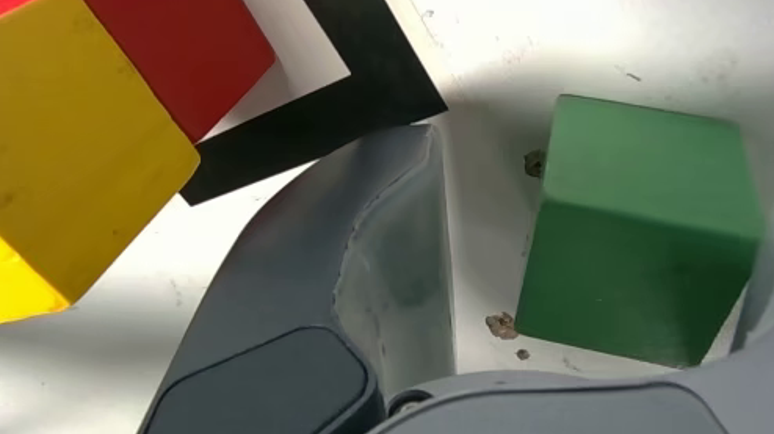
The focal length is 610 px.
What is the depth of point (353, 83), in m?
0.154
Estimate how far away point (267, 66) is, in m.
0.151
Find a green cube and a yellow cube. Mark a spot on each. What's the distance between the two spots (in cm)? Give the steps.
Green cube: at (649, 221), depth: about 10.9 cm
Yellow cube: at (60, 154), depth: about 9.8 cm
Difference across the image: about 9.9 cm
Depth difference = 10.9 - 9.8 = 1.1 cm
Total distance = sqrt(difference across the image^2 + depth difference^2) = sqrt(9.9^2 + 1.1^2) = 10.0 cm
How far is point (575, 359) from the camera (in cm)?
19.9
